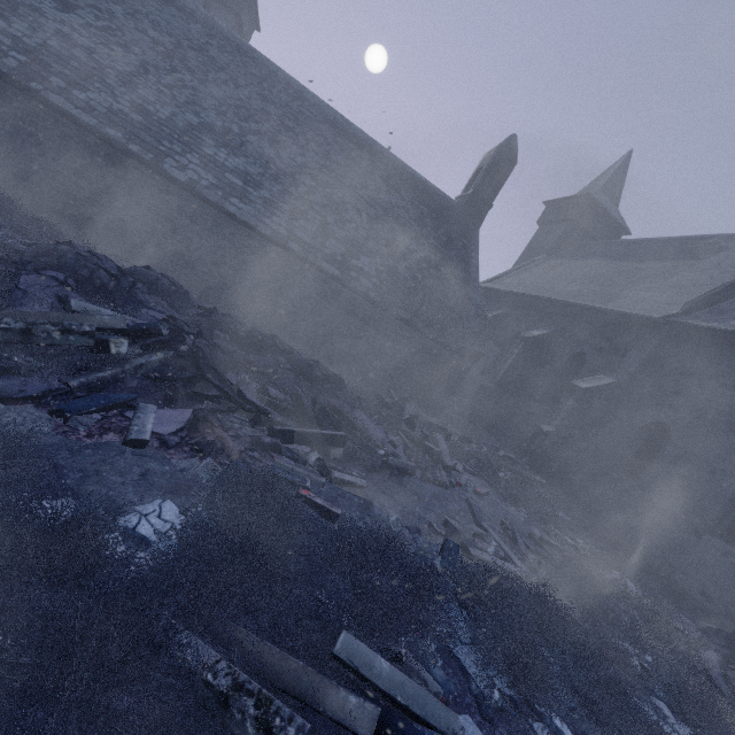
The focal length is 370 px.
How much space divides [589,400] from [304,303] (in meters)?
10.2

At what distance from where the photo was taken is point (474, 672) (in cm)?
380

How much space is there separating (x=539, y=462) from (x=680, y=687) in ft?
25.5

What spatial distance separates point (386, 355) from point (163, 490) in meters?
10.1

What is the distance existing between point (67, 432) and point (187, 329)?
288cm

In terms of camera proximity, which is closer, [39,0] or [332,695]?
[332,695]

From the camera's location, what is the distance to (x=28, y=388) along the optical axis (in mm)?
3922

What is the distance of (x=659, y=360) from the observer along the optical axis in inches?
481

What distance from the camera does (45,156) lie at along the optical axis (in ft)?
32.3

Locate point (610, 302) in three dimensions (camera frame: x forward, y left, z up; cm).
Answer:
(1470, -971, 259)

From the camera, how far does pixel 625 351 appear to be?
13.1 m

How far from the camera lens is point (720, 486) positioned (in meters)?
9.35

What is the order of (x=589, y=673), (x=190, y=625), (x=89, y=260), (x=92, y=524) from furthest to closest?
1. (x=89, y=260)
2. (x=589, y=673)
3. (x=92, y=524)
4. (x=190, y=625)

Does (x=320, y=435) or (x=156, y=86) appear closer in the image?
(x=320, y=435)

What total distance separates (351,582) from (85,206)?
12.2 metres

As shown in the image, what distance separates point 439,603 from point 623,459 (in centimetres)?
1078

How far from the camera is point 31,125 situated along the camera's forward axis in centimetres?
961

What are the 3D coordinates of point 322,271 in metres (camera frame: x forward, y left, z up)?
(11.85, 1.46, 3.09)

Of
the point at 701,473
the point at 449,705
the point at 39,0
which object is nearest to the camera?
the point at 449,705

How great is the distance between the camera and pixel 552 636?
509cm

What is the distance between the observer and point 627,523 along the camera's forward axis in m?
10.8

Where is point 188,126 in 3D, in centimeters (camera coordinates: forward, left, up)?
(1145, 557, 750)

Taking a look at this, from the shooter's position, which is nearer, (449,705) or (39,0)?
(449,705)
